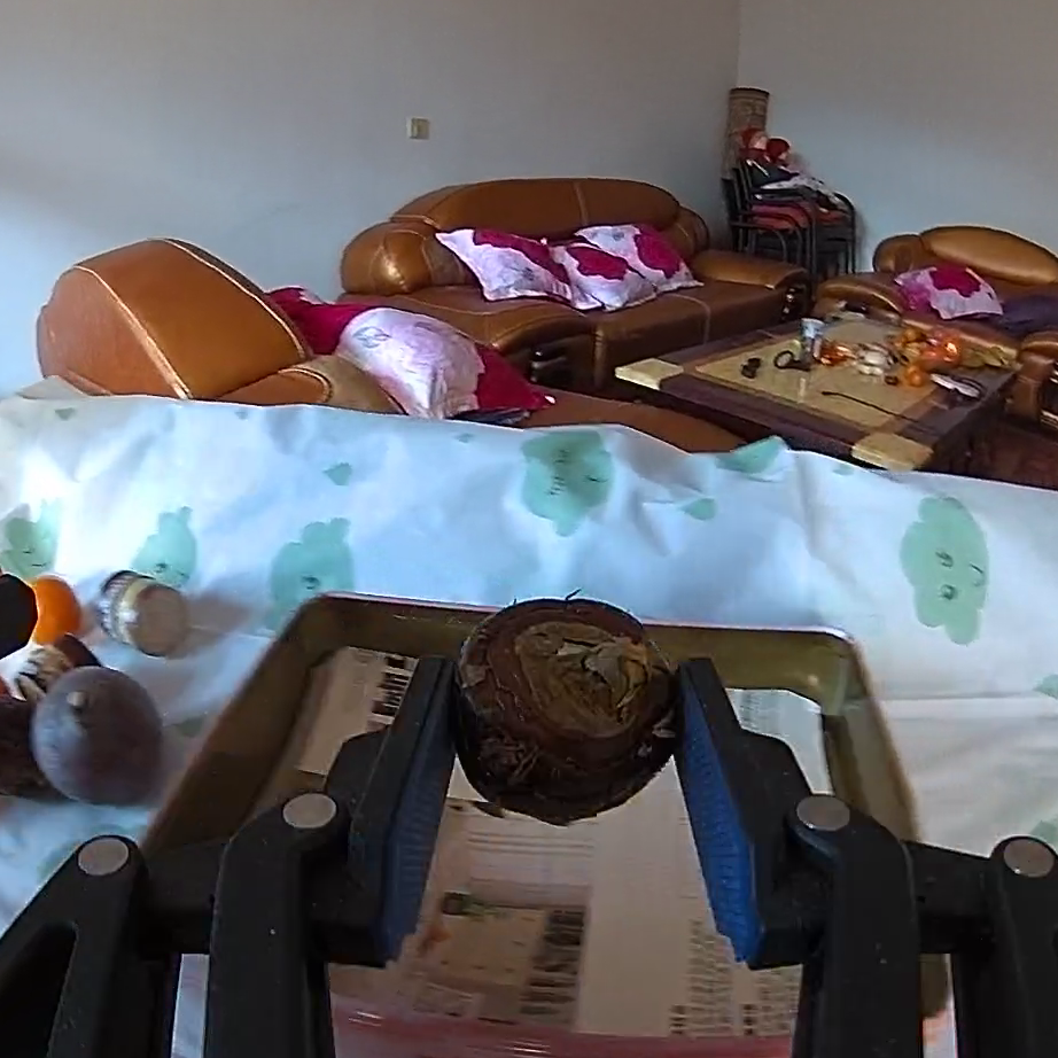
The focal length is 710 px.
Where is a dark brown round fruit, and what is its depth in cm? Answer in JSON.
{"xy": [566, 722], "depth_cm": 10.5}
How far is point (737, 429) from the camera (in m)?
1.538
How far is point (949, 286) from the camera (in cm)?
296.9
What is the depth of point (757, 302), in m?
3.060
